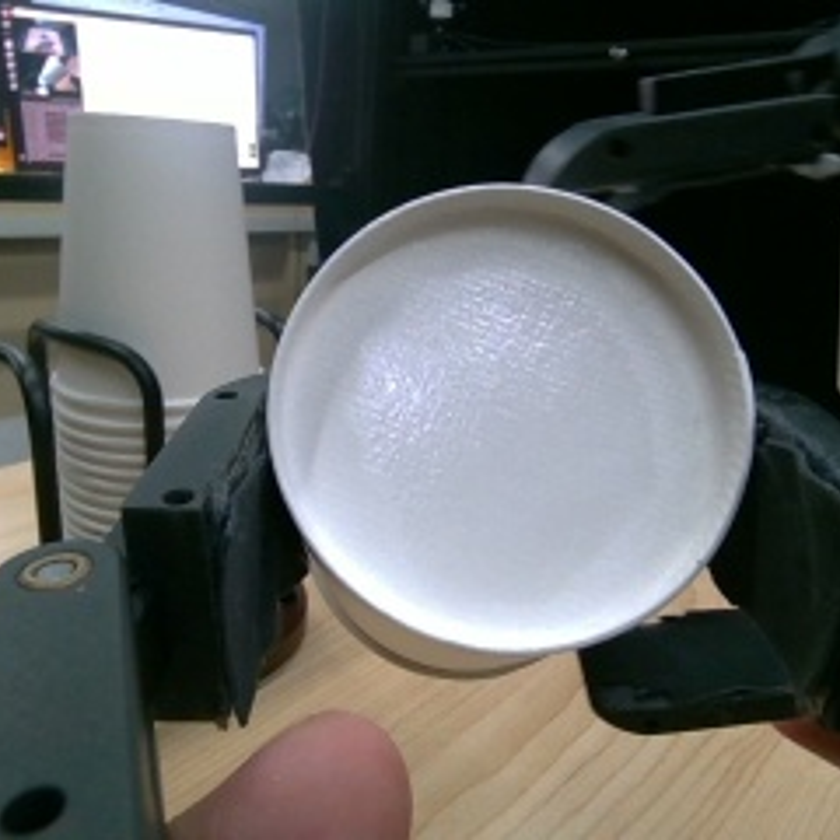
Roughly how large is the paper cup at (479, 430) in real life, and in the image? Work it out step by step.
Actual size: about 5.6 cm
Endpoints: (287, 503), (733, 336)
Size in the image = sqrt((733 - 287)^2 + (503 - 336)^2) = 476 px
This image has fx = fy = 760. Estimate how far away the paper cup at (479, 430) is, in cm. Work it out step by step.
Distance from the camera = focal length * actual size / size in the image = 760 * 5.6 / 476 = 8.9 cm
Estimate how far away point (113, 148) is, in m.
0.229
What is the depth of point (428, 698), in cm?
28.6
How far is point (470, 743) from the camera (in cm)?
26.5
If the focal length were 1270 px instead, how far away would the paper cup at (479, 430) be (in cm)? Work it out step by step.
Distance from the camera = focal length * actual size / size in the image = 1270 * 5.6 / 476 = 14.9 cm
